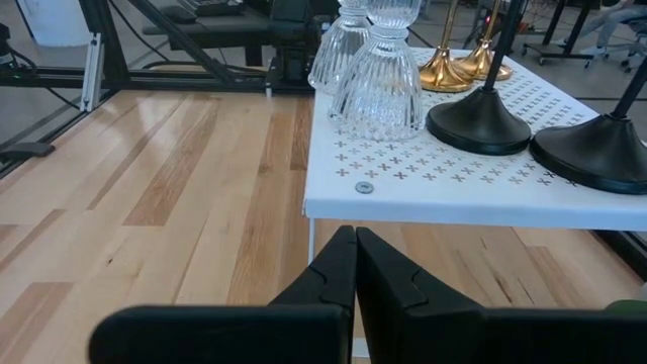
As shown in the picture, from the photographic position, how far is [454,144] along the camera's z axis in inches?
8.18

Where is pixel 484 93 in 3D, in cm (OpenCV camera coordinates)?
(10.4, -6.0, 21.3)

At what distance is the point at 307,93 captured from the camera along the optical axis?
0.688 meters

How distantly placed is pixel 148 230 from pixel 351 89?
0.890ft

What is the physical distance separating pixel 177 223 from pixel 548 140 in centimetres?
35.0

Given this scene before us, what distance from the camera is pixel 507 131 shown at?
0.206m

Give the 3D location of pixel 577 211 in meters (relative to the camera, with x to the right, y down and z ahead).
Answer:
(0.127, 0.013, 0.164)

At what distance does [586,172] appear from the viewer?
0.177m

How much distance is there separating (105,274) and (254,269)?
0.451ft

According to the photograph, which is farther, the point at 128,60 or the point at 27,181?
the point at 128,60

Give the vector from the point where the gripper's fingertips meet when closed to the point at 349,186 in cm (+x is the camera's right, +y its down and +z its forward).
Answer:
(0.2, -1.8, 6.1)

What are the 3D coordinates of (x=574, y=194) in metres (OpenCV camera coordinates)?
(0.133, 0.005, 0.173)

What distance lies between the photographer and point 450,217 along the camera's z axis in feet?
0.548

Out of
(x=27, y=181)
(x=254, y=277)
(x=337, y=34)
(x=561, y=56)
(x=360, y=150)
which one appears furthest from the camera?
(x=561, y=56)

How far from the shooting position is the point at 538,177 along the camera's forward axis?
0.184 m

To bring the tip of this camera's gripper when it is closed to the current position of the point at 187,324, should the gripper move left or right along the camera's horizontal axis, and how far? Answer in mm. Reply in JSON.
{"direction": "left", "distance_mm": 25}

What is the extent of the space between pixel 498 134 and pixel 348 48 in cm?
12.8

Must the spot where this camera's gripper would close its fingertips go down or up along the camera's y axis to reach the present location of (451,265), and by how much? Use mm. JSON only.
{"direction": "down", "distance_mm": 63}

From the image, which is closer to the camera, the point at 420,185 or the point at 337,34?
the point at 420,185

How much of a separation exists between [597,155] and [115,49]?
0.765m

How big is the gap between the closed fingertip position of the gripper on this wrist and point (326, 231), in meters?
0.261

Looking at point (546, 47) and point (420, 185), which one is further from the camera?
point (546, 47)

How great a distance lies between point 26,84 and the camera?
2.185ft

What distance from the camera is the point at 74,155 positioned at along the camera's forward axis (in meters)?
0.468

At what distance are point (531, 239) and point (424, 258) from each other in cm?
13.5

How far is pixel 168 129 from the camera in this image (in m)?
0.541

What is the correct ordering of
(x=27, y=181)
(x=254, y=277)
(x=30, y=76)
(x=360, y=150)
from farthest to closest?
(x=30, y=76) → (x=27, y=181) → (x=254, y=277) → (x=360, y=150)
